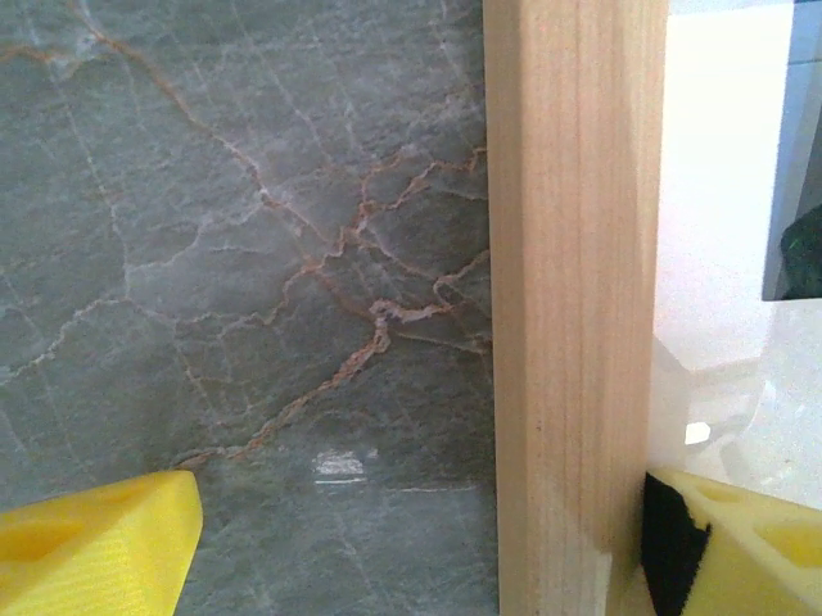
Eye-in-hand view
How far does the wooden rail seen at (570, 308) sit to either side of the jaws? 2.5 cm right.
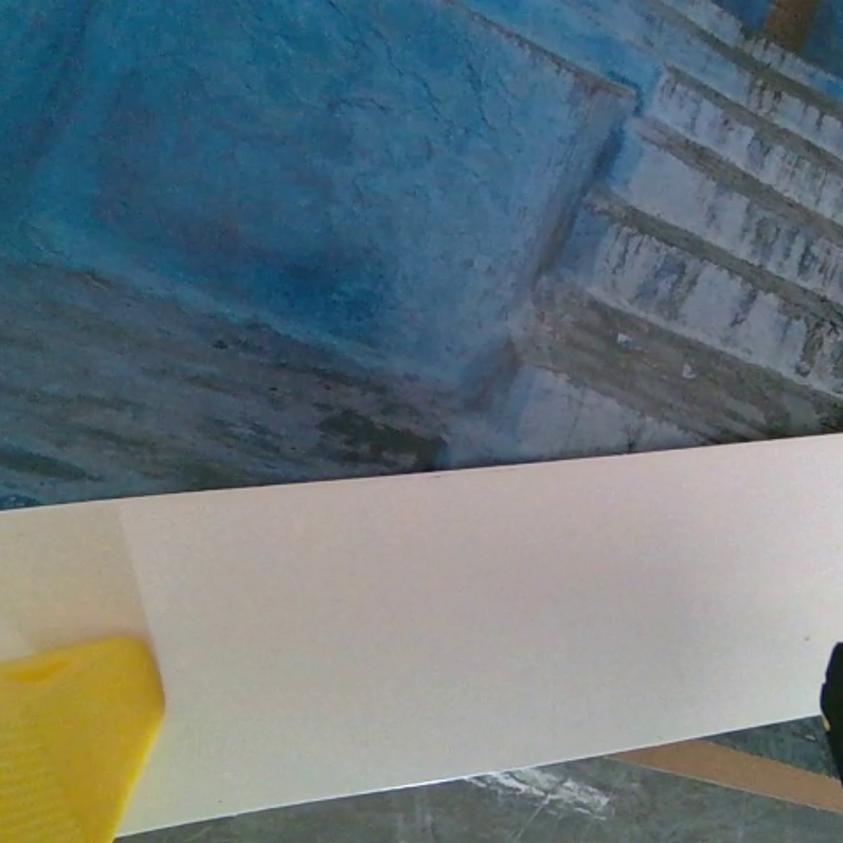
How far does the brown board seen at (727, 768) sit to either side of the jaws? 4.3 cm right.
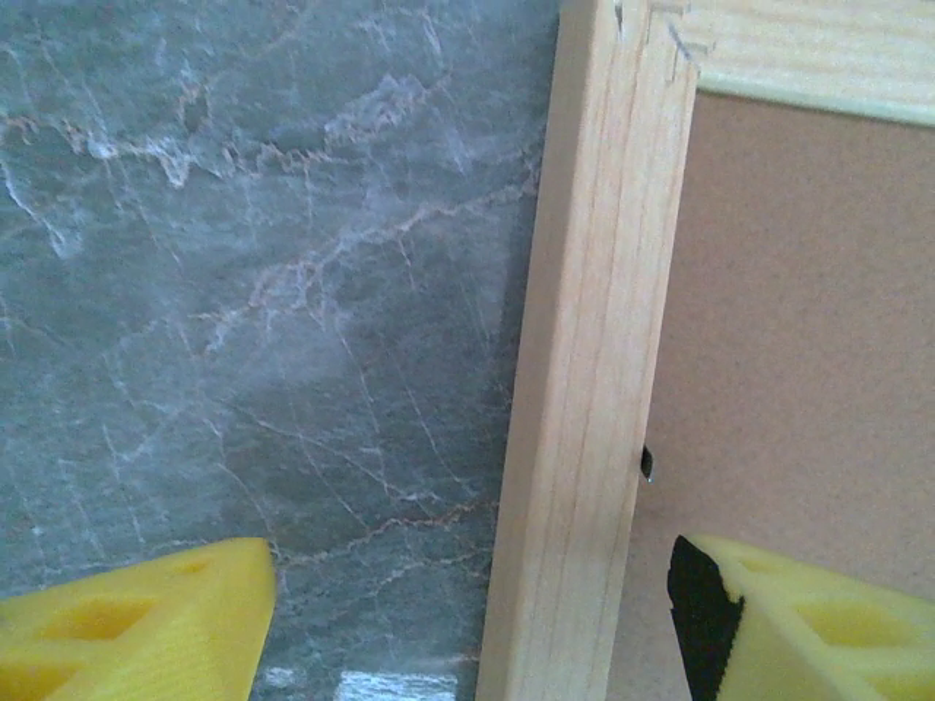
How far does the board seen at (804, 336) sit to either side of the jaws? 7.1 cm right.
